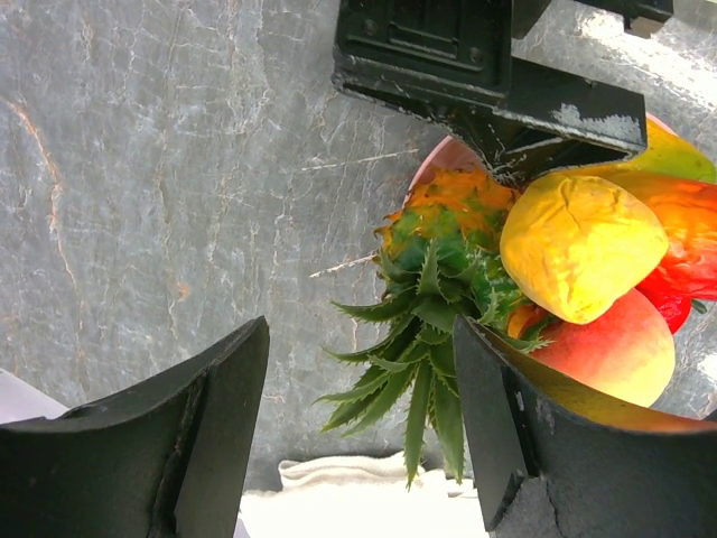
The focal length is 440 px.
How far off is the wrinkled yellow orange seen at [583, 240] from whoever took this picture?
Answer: ~0.166 m.
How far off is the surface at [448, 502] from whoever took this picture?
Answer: ~0.423 m.
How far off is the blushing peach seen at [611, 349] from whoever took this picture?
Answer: ~0.206 m.
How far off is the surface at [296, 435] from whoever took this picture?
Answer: ~0.465 m.
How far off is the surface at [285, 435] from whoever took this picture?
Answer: ~0.469 m.
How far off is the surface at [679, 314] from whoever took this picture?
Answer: ~0.249 m.
